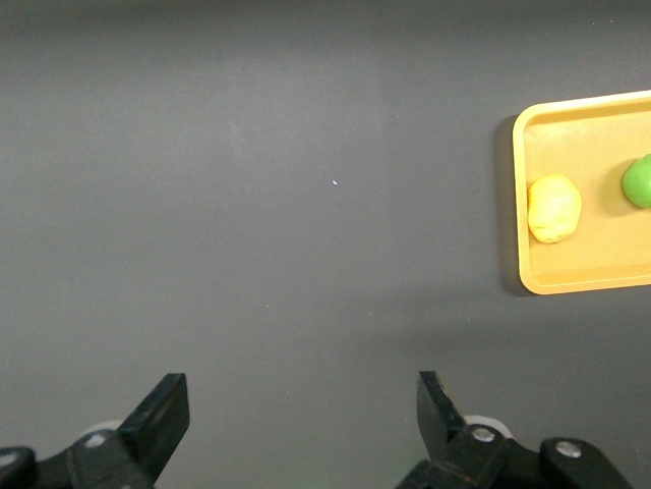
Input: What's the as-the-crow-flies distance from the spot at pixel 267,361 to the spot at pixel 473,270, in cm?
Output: 35.0 centimeters
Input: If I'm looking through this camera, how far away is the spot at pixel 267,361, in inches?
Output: 24.8 inches
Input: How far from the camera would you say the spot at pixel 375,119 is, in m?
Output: 0.566 meters
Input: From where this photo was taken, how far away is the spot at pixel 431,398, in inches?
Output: 5.1 inches
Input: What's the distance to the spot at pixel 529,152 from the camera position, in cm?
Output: 55.9 centimeters
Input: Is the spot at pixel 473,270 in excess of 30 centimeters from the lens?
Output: yes
